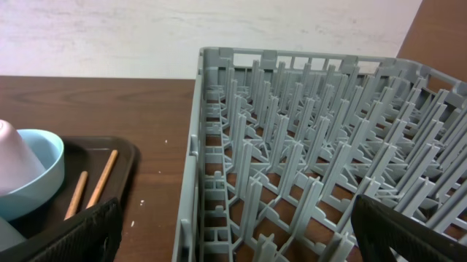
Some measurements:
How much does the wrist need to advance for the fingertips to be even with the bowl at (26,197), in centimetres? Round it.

Approx. 11 cm

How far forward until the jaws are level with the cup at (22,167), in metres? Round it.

Approx. 0.12 m

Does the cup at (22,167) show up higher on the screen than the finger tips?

Yes

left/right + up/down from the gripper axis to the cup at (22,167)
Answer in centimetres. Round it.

21 cm left; 6 cm down

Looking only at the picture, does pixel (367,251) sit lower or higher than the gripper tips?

Lower

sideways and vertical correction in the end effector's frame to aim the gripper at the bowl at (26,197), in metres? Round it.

0.21 m left; 0.09 m down

